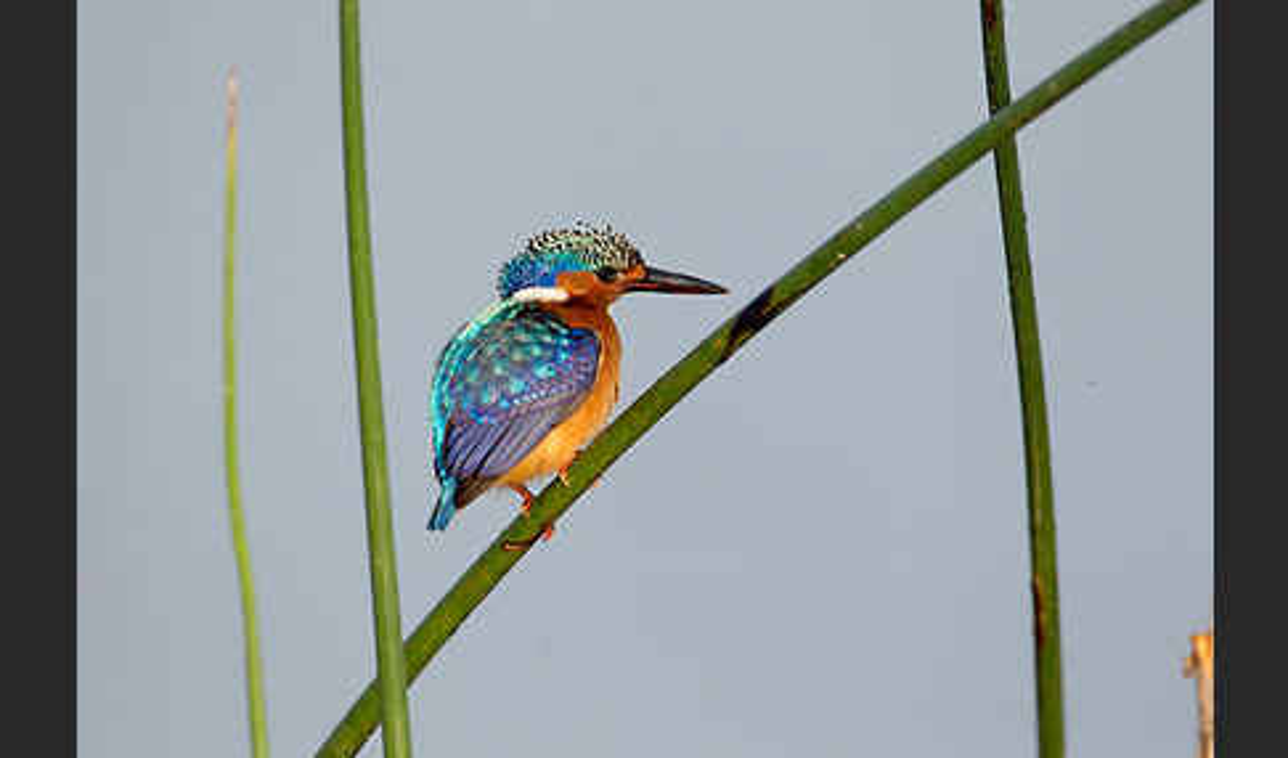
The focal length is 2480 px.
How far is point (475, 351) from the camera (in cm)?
72.4
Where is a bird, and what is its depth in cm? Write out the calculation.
Pixel: (536, 367)
Edges: (430, 528), (624, 234)
Apparent size = sqrt((624 - 430)^2 + (528 - 234)^2) = 352 px
True size ≈ 10.3 cm
Distance from the camera = focal length * true size / apparent size = 2480 * 10.3 / 352 = 72.6 cm
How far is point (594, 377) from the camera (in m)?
0.732
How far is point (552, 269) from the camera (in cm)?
76.1
